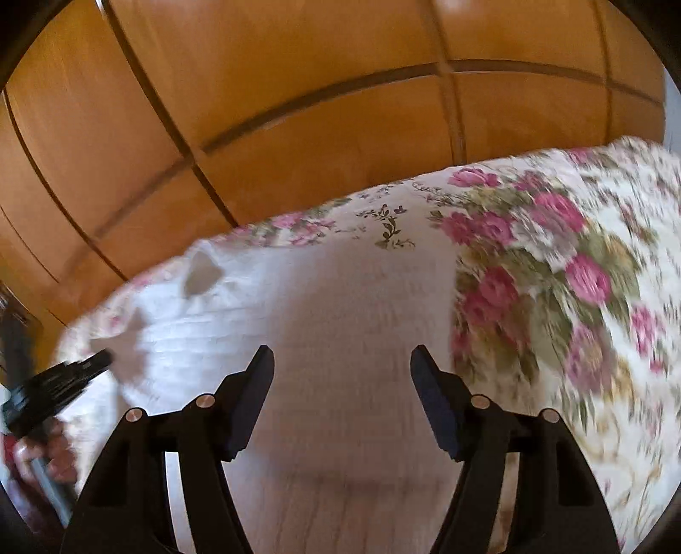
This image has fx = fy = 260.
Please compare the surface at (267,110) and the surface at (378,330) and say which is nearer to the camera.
The surface at (378,330)
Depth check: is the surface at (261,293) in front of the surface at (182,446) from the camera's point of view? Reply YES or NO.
NO
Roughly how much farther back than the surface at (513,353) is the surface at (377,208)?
5.4 inches
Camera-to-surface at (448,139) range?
12.8 inches
